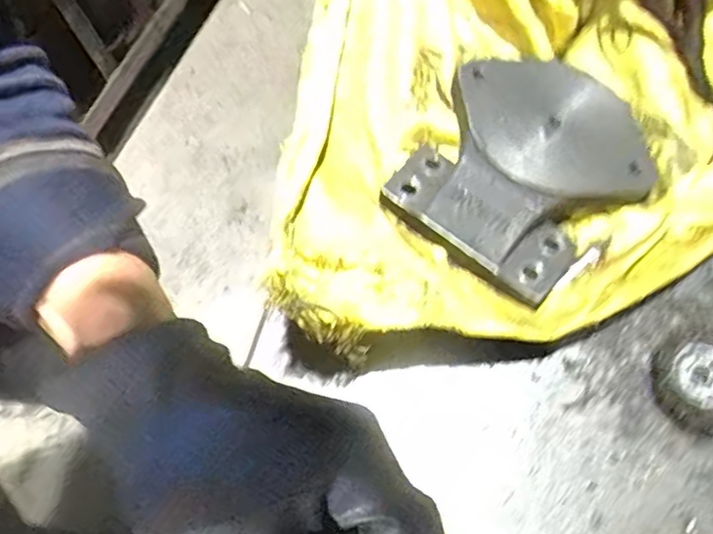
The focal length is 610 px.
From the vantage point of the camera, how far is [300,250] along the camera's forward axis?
39.6 centimetres

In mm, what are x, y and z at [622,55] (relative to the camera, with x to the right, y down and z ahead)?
(226, -180, 515)

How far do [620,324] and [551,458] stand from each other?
110mm

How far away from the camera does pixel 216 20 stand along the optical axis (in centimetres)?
156.5

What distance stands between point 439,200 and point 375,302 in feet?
0.370

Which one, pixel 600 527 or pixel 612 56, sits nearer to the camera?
pixel 600 527

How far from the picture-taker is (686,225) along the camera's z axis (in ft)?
1.503

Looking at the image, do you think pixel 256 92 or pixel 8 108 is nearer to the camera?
pixel 8 108

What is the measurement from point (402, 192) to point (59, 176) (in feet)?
0.915

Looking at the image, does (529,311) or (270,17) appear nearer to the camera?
(529,311)

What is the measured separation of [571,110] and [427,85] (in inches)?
4.67

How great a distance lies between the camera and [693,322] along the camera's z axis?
17.16 inches

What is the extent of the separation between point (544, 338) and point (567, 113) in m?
0.180

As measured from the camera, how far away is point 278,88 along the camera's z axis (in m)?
1.487

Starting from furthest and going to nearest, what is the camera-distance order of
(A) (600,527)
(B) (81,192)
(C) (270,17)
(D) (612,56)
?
(C) (270,17) > (D) (612,56) > (A) (600,527) > (B) (81,192)

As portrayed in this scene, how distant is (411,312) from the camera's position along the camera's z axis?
38.8 centimetres

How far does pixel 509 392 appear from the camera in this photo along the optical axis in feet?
1.439

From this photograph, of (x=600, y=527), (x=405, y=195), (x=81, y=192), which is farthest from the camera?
(x=405, y=195)

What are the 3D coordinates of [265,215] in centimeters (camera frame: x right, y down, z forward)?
(-19.7, -11.1, 131.9)

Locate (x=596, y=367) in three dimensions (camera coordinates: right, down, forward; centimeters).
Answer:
(17.4, 7.3, 44.0)

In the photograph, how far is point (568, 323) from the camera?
424 mm

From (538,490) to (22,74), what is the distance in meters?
0.392

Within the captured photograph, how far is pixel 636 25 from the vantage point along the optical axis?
50.8cm
